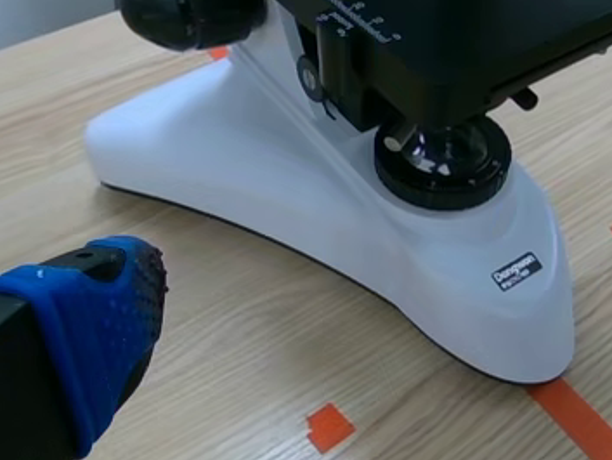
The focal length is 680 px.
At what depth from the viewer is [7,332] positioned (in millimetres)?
85

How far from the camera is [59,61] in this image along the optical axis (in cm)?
53.0

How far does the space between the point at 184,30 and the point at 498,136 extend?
0.152m

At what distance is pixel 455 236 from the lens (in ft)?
1.000

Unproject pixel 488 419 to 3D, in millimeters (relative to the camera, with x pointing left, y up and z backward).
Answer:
(-87, -91, -315)

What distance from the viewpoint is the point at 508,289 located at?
299mm

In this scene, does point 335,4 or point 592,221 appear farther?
point 592,221

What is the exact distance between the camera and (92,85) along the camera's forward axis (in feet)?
1.662

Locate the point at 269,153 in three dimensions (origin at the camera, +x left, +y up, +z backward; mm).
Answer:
(18, 40, -366)

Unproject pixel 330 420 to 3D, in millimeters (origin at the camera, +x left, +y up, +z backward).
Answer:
(-12, -91, -321)

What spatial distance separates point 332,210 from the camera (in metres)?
0.341

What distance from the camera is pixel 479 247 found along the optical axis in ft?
1.002

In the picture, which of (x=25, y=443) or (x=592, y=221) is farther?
(x=592, y=221)

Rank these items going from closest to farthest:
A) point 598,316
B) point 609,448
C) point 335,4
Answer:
1. point 335,4
2. point 609,448
3. point 598,316

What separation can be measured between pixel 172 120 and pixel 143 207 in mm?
59

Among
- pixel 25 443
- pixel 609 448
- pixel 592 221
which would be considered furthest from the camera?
pixel 592 221

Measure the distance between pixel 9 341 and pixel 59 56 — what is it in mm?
491

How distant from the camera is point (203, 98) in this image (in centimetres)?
40.3

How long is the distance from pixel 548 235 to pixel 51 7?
4.347ft

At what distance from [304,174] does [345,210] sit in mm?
33

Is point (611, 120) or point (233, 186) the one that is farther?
point (611, 120)

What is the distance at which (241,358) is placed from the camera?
0.348 m

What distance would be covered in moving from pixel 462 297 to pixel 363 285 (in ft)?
0.271
